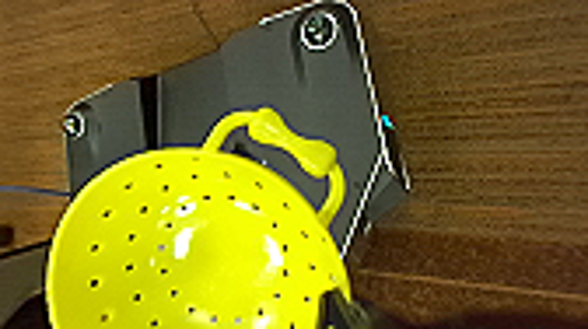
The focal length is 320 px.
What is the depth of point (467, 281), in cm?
65.2
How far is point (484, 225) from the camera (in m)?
0.63
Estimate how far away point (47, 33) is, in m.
1.02
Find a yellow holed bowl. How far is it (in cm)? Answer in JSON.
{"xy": [194, 246], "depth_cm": 16.1}
